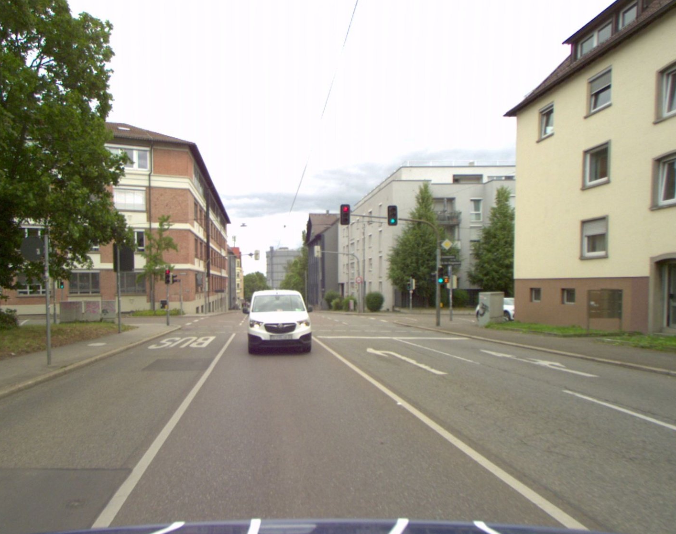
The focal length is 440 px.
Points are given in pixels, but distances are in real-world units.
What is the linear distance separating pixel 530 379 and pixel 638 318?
404 inches

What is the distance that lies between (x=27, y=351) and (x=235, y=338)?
7.85 m

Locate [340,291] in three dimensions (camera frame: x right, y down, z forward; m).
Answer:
(-0.36, 3.90, 66.78)

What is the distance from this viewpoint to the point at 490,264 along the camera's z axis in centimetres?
4153

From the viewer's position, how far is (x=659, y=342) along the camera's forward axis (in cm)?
1520

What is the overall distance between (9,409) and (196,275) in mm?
36686

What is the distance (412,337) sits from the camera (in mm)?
19089

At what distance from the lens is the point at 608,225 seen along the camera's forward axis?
19.5 metres

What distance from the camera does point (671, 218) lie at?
1683cm

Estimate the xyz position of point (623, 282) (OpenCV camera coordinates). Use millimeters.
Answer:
(10237, 683, 18532)

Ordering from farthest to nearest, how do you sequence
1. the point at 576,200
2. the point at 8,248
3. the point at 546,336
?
the point at 576,200
the point at 546,336
the point at 8,248

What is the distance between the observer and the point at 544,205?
916 inches

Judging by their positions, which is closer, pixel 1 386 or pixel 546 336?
pixel 1 386

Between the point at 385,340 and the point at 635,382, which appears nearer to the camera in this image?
the point at 635,382

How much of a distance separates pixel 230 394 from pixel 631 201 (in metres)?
17.1

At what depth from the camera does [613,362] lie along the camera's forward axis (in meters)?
12.3

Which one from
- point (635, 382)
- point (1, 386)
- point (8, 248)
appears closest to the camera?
point (1, 386)

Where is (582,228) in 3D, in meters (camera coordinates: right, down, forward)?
(9.81, -1.49, 20.72)

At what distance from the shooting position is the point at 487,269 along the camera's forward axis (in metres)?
41.8

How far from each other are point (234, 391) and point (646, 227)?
53.8 ft

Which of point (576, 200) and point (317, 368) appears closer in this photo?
point (317, 368)

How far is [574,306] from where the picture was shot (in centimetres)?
2136

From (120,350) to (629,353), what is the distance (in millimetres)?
14785
